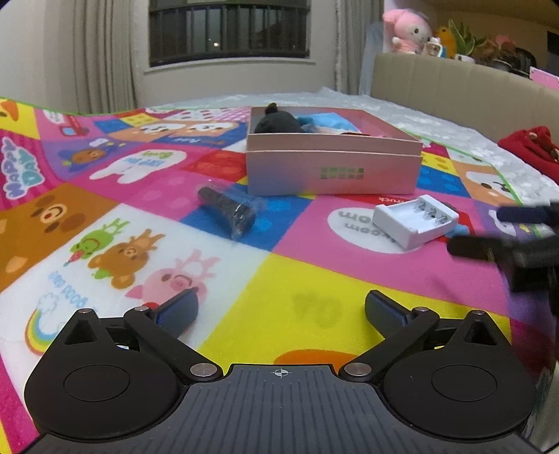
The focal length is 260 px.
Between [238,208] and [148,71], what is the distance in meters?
2.127

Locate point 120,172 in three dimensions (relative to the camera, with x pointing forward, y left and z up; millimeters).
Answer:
(337, 242, 86)

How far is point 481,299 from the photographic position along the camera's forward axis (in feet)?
0.472

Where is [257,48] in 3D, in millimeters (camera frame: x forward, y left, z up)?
(1886, 192, 1589)

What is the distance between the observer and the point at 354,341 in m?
0.126

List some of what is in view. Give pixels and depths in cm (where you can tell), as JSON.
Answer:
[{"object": "plastic-wrapped black cylinder", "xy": [227, 208], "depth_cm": 21.6}, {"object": "pink cardboard box", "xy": [332, 171], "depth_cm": 26.1}, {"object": "white plastic battery charger", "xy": [414, 220]}]

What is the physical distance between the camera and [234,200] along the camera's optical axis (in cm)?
22.0

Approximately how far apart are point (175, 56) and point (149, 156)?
1.934m

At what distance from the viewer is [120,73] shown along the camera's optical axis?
4.744 ft

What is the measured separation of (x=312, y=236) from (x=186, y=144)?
342 mm

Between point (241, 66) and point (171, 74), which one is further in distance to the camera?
point (241, 66)

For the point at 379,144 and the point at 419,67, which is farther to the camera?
the point at 419,67

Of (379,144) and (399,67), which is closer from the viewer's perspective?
(379,144)

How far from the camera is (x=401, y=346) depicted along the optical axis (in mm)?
67

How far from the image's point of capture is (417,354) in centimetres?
6.0

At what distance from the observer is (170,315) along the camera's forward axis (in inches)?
4.04

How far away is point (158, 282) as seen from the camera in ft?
0.522

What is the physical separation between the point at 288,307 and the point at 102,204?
254 millimetres
